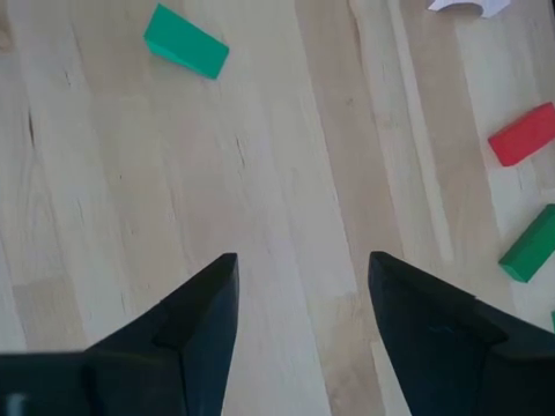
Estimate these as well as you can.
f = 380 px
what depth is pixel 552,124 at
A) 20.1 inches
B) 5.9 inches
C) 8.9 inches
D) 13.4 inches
D)
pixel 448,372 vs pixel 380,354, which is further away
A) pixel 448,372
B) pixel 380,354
B)
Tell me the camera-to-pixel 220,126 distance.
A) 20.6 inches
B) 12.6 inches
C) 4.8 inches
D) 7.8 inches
B)
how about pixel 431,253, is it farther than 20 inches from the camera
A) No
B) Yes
A)
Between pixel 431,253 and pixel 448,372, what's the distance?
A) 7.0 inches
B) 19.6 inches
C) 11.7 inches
C)
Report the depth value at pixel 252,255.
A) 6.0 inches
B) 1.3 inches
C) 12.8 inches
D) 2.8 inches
C)
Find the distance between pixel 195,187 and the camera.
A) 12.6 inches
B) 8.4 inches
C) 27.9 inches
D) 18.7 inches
A)
